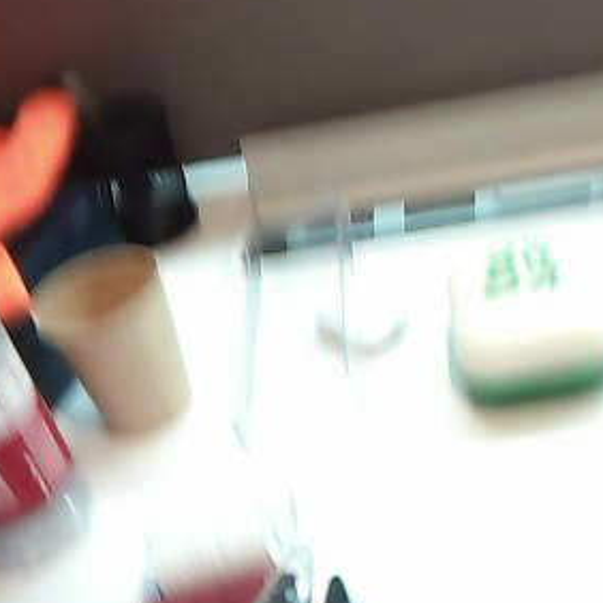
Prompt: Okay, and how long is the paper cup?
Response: Roughly 4.2 inches

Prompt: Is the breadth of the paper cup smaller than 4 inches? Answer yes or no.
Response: Yes

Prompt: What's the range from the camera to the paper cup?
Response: Roughly 22.3 inches

